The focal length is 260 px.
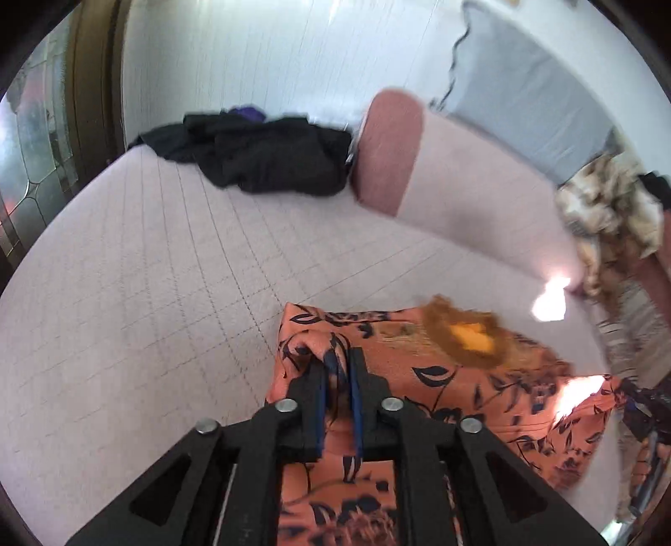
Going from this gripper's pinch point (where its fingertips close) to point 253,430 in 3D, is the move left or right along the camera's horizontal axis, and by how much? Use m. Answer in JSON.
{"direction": "left", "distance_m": 0.023}

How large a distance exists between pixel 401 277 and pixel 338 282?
0.096 m

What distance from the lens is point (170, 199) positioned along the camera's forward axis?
0.310 m

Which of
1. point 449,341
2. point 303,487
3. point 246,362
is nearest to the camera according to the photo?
point 303,487

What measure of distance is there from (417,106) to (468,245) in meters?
0.308

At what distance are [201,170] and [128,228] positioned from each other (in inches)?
6.20

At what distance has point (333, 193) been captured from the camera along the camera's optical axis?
1.379 ft

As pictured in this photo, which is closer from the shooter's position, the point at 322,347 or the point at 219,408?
the point at 322,347

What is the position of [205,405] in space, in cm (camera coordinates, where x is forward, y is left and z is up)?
(17.9, 10.8, -9.9)

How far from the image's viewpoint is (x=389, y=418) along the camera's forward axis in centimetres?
7.1

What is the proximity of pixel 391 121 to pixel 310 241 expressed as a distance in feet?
0.955

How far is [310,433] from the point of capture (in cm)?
6.8

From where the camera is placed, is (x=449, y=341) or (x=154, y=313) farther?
(x=449, y=341)

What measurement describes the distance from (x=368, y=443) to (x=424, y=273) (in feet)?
1.093

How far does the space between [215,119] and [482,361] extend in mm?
543

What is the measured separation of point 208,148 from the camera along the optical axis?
0.358 metres

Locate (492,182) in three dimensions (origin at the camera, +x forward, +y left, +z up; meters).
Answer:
(0.414, -0.317, 0.209)

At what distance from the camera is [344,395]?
100 mm

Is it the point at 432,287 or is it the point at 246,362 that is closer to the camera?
the point at 246,362

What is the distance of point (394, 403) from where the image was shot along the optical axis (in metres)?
0.076

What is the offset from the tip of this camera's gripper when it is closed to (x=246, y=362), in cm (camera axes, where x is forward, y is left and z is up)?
(8.4, 7.9, -3.3)

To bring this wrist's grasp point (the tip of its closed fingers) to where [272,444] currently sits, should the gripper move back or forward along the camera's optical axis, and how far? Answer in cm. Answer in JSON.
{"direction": "back", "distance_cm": 7.2}

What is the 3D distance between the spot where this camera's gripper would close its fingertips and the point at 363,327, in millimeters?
122

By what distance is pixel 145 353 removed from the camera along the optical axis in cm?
18.6

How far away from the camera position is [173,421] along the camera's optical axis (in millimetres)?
159

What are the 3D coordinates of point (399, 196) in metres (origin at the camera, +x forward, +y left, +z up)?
(0.445, -0.119, 0.167)

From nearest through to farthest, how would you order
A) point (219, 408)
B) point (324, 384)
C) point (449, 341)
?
point (324, 384)
point (219, 408)
point (449, 341)
